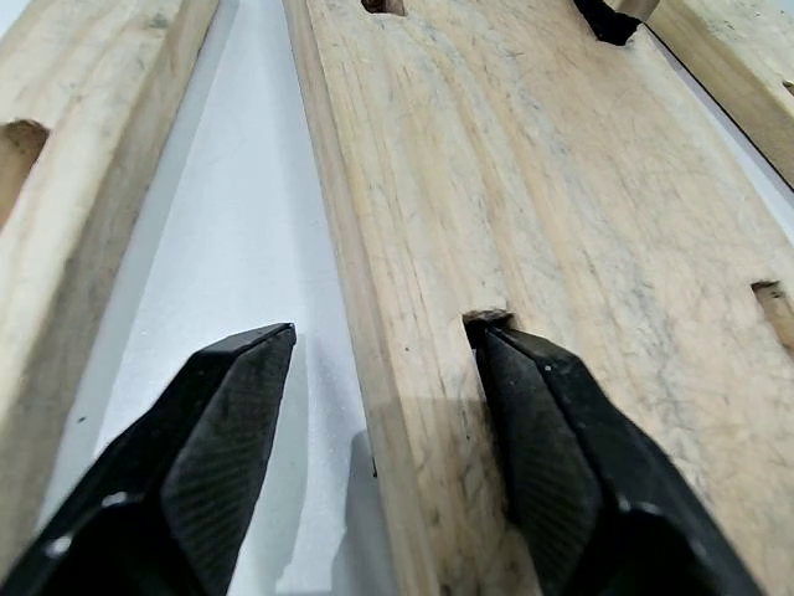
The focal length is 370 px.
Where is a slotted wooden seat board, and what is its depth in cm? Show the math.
Pixel: (527, 168)
Endpoints: (346, 297), (754, 295)
Size in the image = √((754 − 346)² + (297 − 295)²) = 408 px
Physical size ≈ 12.1 cm
Distance from the camera = focal length × physical size ÷ size in the image = 370 × 12.1 ÷ 408 = 11.0 cm
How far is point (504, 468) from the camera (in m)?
0.076
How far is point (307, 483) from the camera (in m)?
0.095
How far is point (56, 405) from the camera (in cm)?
7.9
